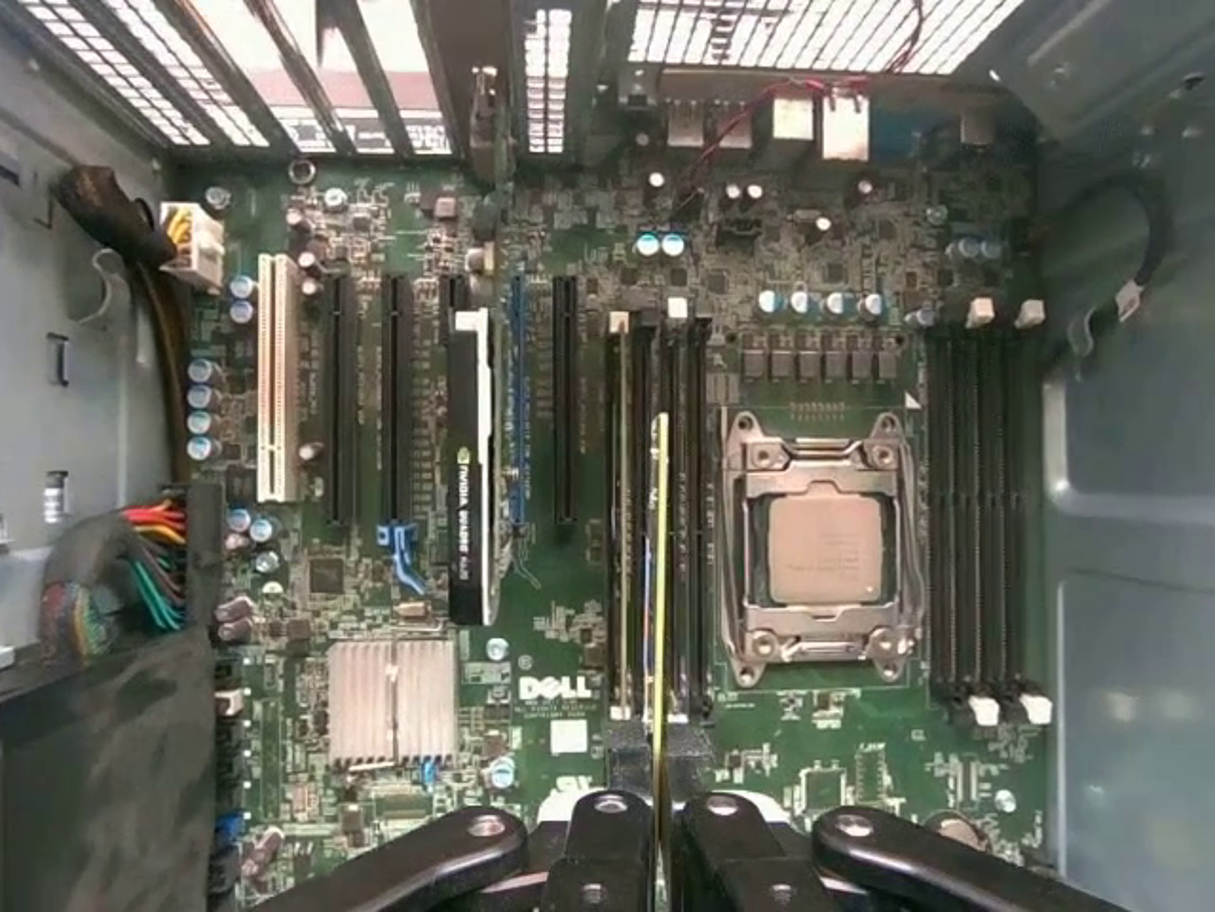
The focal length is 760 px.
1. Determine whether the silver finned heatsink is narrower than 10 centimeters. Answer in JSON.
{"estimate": true}
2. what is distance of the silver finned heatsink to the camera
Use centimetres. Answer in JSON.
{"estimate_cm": 26.4}
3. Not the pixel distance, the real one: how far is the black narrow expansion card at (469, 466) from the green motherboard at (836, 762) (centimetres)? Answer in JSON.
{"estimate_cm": 18.6}
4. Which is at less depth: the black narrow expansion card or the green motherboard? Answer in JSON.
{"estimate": "black narrow expansion card"}
